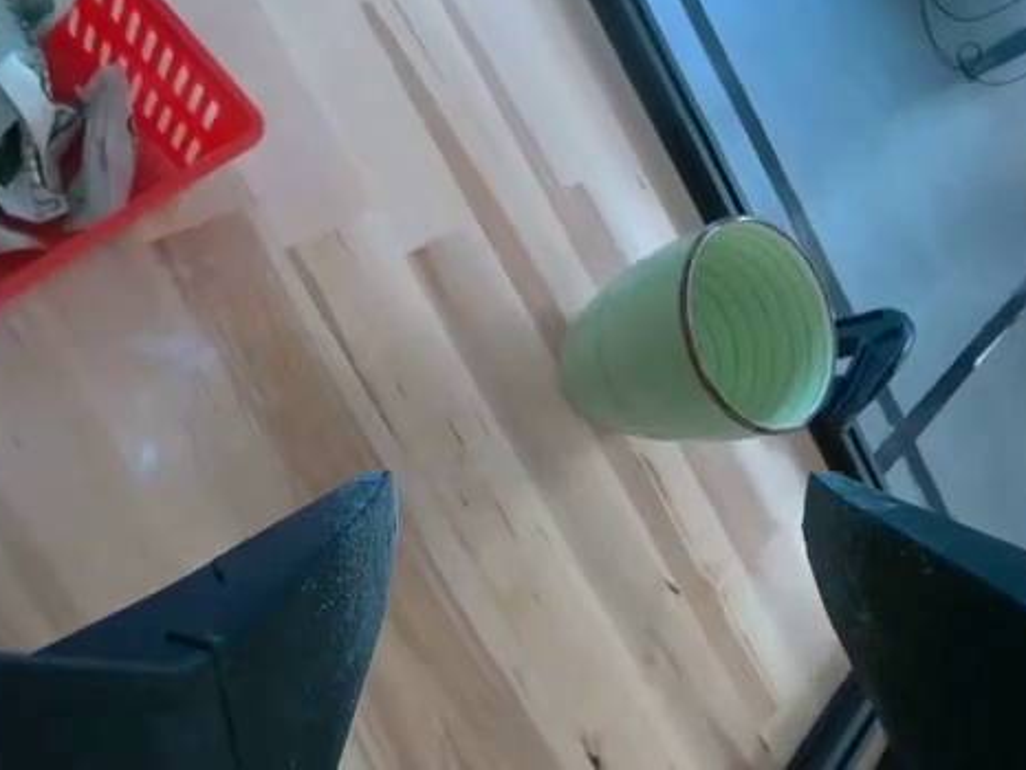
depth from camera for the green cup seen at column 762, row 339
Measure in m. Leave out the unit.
0.328

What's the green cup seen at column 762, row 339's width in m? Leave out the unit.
0.087

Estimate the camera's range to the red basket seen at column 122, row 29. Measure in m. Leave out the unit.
0.240

